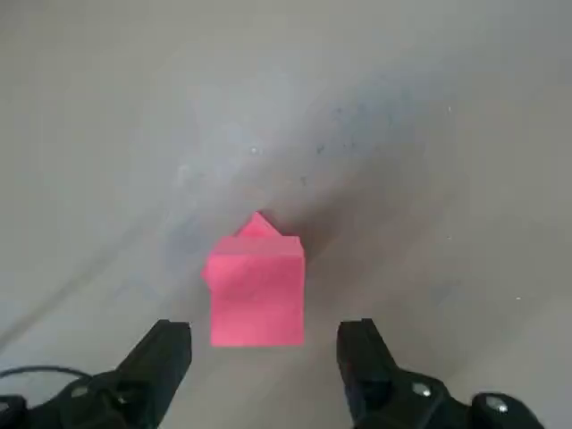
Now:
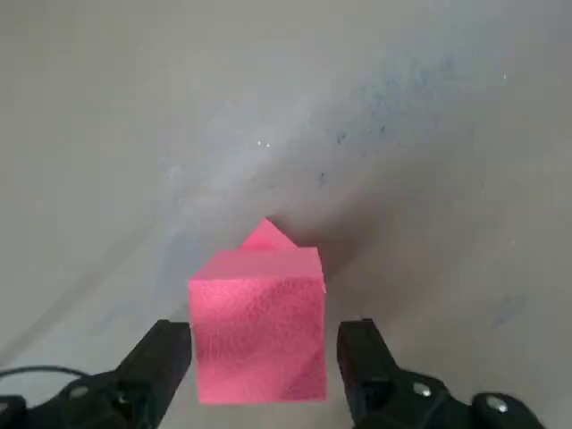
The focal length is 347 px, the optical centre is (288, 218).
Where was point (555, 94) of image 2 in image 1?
[485, 123]
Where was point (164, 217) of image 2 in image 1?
[172, 207]
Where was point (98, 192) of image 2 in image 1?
[117, 184]
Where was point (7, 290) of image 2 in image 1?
[34, 265]
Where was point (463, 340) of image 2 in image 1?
[409, 313]
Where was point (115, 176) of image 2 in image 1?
[132, 172]
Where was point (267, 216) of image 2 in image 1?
[258, 210]
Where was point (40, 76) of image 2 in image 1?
[70, 85]
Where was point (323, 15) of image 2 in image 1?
[309, 50]
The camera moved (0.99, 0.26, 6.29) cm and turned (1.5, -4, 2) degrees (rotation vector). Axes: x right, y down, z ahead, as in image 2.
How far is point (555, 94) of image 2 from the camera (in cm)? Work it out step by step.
Same point in image 1: (485, 123)
Lens distortion: small
Without the rotation = (485, 123) rotated by (-1.5, 4, -2) degrees = (513, 121)
Disparity in x = 513 − 555 = -42 px
Pixels from centre = 513 − 288 = 225 px
Depth = (focal length × move right − pixels from centre × move ahead) / disparity = (347 × 0.99 − 225 × 6.29) / (-42) = (343.53 − 1415.25) / (-42) = -1071.72 / (-42) = 25.5 cm
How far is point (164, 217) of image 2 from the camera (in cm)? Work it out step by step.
Same point in image 1: (172, 207)
Lens distortion: small
Without the rotation = (172, 207) rotated by (-1.5, 4, -2) degrees = (198, 220)
Disparity in x = 198 − 164 = 34 px
Pixels from centre = 198 − 288 = -90 px
Depth = (focal length × move right − pixels from centre × move ahead) / disparity = (347 × 0.99 − (-90) × 6.29) / 34 = (343.53 − (-566.1)) / 34 = 909.63 / 34 = 26.8 cm
